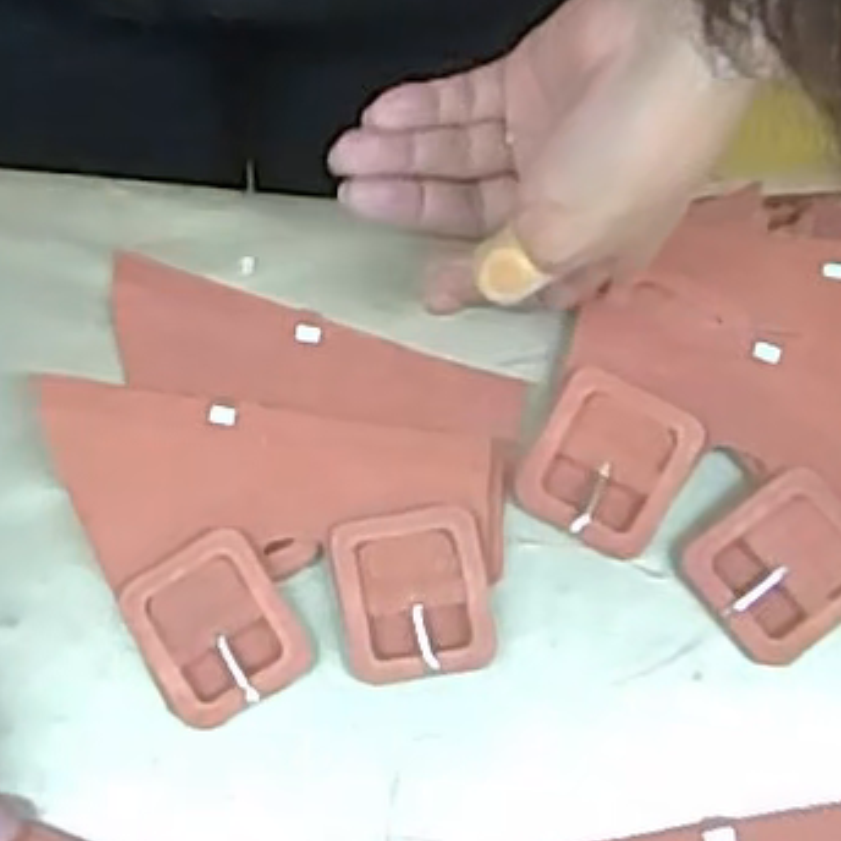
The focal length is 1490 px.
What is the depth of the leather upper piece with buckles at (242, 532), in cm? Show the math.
Endpoints: (55, 475), (499, 475)
Actual size ≈ 14.1 cm
Size in the image = 499 − 55 = 444 px
Depth = focal length × actual size ÷ size in the image = 1490 × 14.1 ÷ 444 = 47.3 cm
